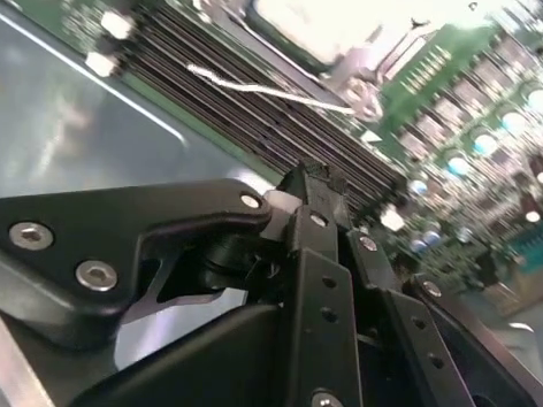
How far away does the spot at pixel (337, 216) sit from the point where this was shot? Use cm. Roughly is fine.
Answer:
13
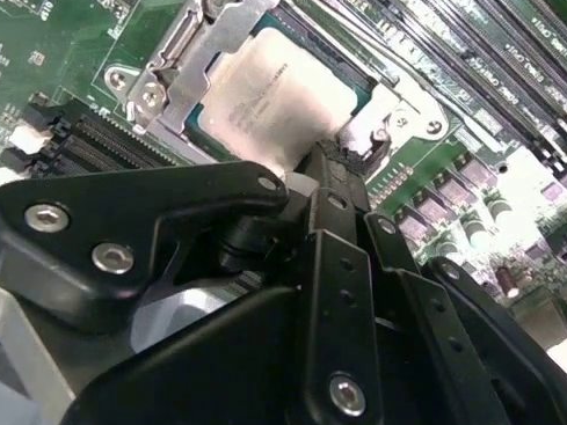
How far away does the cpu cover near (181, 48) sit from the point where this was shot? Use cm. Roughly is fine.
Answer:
14
